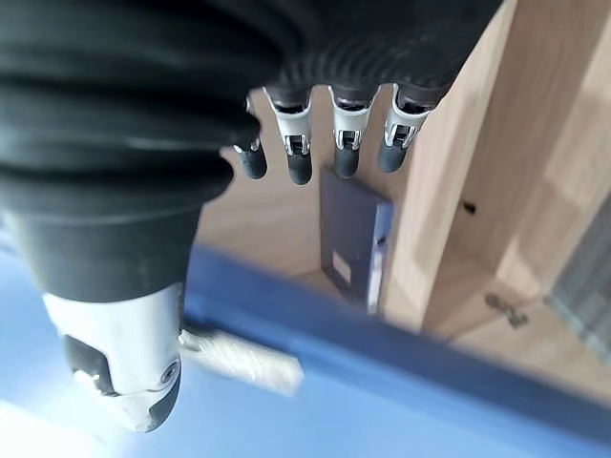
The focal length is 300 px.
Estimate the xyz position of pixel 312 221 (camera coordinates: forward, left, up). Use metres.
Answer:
(0.786, -0.059, 0.058)

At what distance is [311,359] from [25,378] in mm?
186

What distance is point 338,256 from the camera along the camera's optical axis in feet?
2.460

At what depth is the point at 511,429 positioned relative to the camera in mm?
140

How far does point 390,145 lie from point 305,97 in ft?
0.210

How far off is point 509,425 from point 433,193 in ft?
1.271

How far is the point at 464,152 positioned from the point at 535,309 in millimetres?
537

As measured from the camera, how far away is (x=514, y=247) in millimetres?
742

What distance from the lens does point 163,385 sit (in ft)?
0.231

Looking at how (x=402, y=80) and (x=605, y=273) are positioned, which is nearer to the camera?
(x=402, y=80)

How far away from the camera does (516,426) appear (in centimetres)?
13.8

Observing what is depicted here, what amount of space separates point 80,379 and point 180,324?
0.070 ft

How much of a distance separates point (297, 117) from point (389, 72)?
2.56 inches

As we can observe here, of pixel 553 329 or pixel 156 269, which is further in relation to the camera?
pixel 553 329

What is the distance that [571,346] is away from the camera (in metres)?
0.658

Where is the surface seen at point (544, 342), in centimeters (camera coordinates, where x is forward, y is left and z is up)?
(66.1, -56.3, -21.7)

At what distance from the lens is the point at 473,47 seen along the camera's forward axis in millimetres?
76

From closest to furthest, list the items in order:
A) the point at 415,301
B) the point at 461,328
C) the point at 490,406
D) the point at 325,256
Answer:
1. the point at 490,406
2. the point at 415,301
3. the point at 461,328
4. the point at 325,256

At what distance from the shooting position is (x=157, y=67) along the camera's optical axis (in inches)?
1.68

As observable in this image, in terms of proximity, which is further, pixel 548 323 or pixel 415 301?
pixel 548 323

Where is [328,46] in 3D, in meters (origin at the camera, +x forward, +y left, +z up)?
(0.062, -0.008, 0.040)

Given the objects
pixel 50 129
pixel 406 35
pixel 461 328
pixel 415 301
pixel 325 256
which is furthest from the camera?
pixel 325 256

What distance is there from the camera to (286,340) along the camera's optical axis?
0.438 ft
